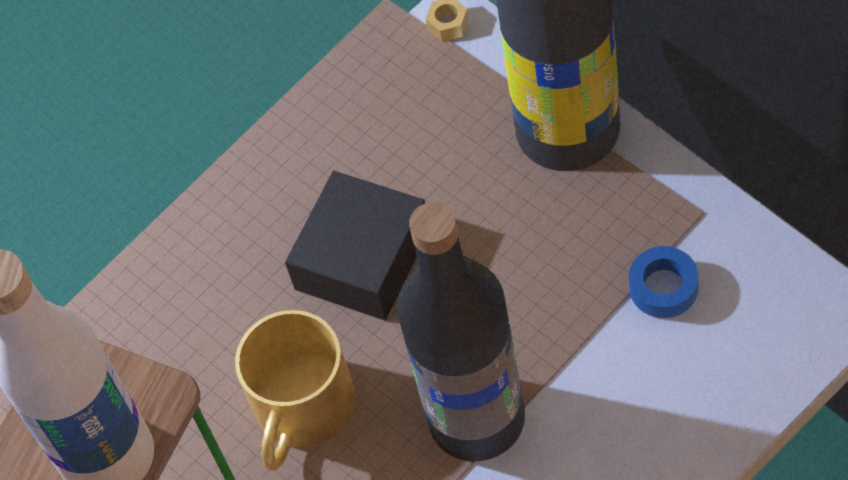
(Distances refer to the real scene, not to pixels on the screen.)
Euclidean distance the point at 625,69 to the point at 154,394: 0.89 m.
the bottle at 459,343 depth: 1.40 m.
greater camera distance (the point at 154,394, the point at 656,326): The point at 656,326.
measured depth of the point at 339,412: 1.57 m.
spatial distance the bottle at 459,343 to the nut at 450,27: 0.43 m.
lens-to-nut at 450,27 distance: 1.75 m.
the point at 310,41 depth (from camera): 2.57 m.
